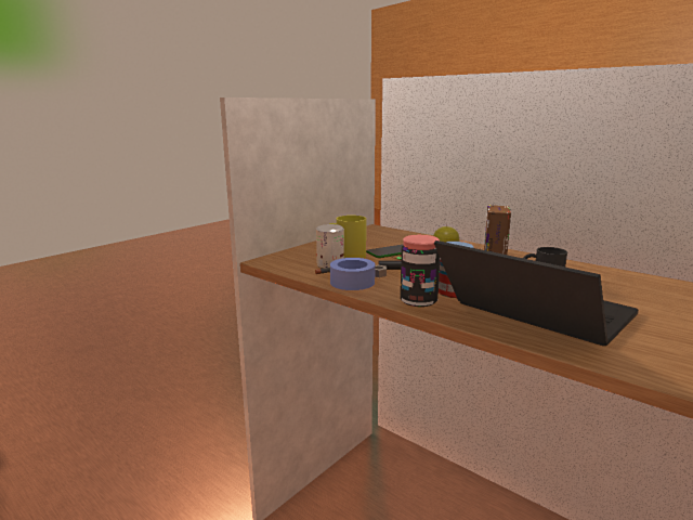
the box located at 497,229 observed depth: 1.29 m
distance camera to the phone located at 386,251: 1.47 m
depth at the can located at 329,244: 1.31 m
farther one between the spot at pixel 475,160 and the spot at pixel 237,389: The spot at pixel 237,389
range to the spot at pixel 361,252: 1.42 m
